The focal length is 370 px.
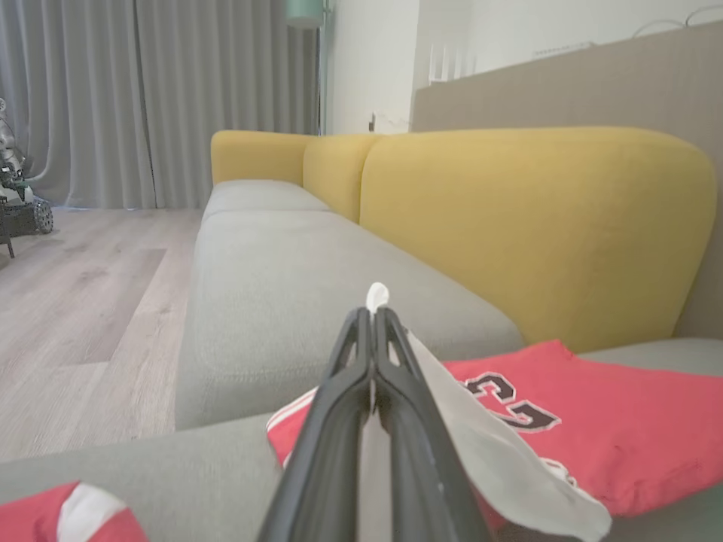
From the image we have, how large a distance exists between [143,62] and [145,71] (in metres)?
0.065

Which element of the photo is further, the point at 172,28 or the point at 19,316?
the point at 172,28

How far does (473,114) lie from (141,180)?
292.0 centimetres

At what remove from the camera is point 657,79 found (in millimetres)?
735

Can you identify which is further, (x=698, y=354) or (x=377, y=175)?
(x=377, y=175)

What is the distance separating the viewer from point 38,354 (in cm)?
103.2

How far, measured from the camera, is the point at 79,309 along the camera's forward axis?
131.8 cm

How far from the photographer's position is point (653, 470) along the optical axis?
0.770 ft

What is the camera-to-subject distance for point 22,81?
107.04 inches

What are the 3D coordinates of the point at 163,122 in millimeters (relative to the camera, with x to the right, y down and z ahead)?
(-1633, -1231, 3092)

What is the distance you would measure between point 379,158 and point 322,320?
3.114 ft

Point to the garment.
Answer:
(640, 429)

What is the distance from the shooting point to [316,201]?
187.3 centimetres

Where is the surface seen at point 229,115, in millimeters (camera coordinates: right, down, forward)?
(-1137, -1340, 3235)

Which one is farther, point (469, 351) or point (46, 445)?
point (46, 445)

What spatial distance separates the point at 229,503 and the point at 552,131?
2.604 feet

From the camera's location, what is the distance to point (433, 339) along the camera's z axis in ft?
1.826

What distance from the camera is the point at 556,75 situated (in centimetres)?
98.1
